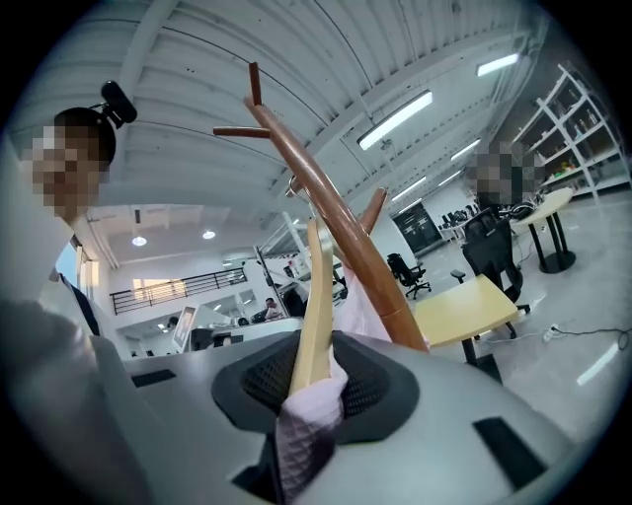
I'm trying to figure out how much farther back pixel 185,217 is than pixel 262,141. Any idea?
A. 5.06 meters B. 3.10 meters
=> B.
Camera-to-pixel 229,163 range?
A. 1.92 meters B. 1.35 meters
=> B.
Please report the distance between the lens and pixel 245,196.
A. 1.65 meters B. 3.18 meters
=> A.
